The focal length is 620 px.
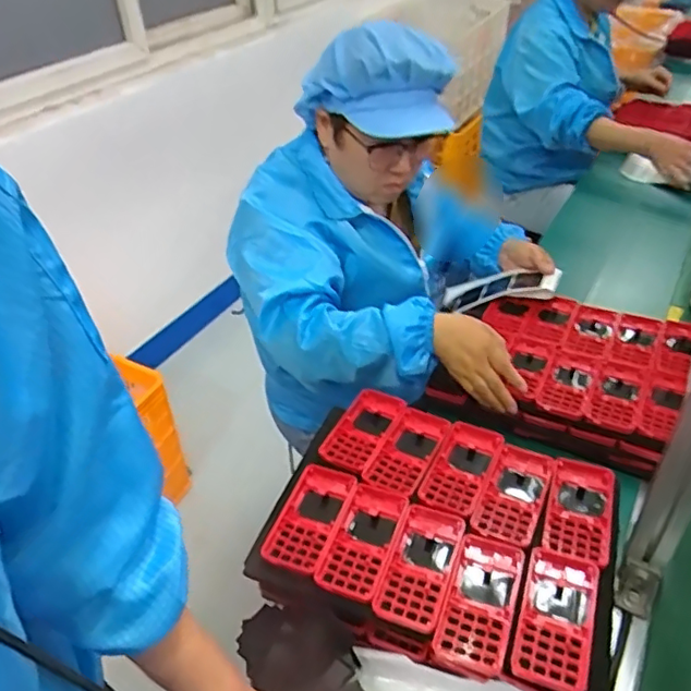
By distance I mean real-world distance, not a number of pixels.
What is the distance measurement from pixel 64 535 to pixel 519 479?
487mm

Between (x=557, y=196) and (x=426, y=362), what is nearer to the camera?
(x=426, y=362)

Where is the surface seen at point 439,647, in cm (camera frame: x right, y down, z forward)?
(8.6, 27.7, 56.0)

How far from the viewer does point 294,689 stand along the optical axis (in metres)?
0.566

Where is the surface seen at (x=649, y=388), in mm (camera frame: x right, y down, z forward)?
(418, 59, 841)

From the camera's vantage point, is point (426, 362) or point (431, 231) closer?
point (426, 362)

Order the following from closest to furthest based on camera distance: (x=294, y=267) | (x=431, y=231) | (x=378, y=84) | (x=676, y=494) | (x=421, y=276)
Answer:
(x=676, y=494), (x=378, y=84), (x=294, y=267), (x=421, y=276), (x=431, y=231)

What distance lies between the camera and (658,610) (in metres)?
0.775

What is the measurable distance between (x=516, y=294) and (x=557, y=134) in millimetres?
928

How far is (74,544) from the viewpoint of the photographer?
402 mm

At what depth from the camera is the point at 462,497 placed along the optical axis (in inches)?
26.91

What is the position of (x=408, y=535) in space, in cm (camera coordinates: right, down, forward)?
(6.6, 20.1, 64.9)

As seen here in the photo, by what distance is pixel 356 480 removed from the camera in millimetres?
695

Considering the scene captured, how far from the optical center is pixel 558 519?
0.649m

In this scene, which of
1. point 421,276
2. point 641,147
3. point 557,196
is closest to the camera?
point 421,276

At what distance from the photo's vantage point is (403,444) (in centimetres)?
76.9

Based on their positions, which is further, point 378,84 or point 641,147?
point 641,147

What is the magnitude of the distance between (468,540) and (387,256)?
0.516 m

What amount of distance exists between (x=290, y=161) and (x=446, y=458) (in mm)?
524

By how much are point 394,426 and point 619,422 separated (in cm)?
29.7

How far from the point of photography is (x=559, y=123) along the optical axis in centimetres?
168.6

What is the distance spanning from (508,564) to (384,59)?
25.11 inches

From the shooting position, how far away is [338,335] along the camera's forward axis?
0.855 metres
